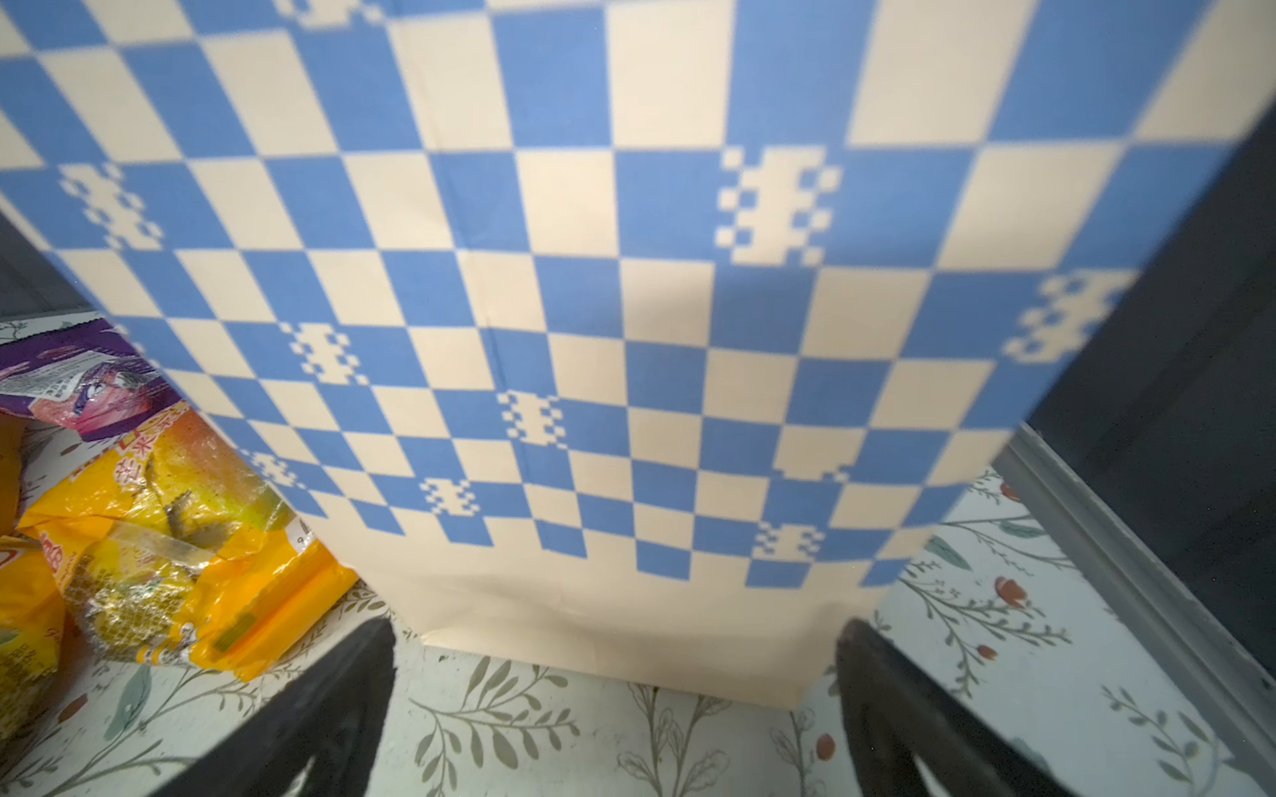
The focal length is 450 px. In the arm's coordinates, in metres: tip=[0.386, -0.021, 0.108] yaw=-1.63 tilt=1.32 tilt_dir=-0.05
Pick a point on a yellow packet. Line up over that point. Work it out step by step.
Yellow packet: pixel (193, 571)
Spot straight below the gripper: (625, 760)
Offset right in the image ≈ -0.186 m
Offset up in the image ≈ 0.061 m
Image right, in the arm's axes = (cos(yaw), sin(yaw)) = (cos(-1.63), sin(-1.63)) = (-0.059, -0.998)
Image up, in the arm's axes = (-sin(yaw), cos(yaw)) = (0.998, -0.059)
Move = offset right · image right + offset up · image up = -0.186 · (-0.059, -0.998) + 0.061 · (0.998, -0.059) = (0.072, 0.182) m
Target = tip + move = (0.386, -0.021) + (0.072, 0.182) = (0.458, 0.161) m
Distance to move = √(0.072² + 0.182²) = 0.196 m
Already lined up (within 0.02 m)? 0.196 ≥ 0.02, so no
